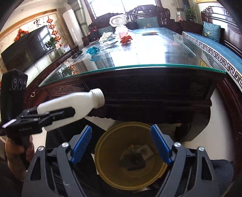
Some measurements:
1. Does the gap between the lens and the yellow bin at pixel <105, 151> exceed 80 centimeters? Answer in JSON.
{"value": false}
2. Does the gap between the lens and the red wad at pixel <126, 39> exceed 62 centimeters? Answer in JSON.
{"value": false}
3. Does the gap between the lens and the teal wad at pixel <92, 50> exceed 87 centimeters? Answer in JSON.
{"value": false}
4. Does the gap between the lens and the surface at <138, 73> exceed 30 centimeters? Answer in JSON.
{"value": false}
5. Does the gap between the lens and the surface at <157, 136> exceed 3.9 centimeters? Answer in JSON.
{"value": true}
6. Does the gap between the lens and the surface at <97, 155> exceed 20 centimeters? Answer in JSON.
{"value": true}
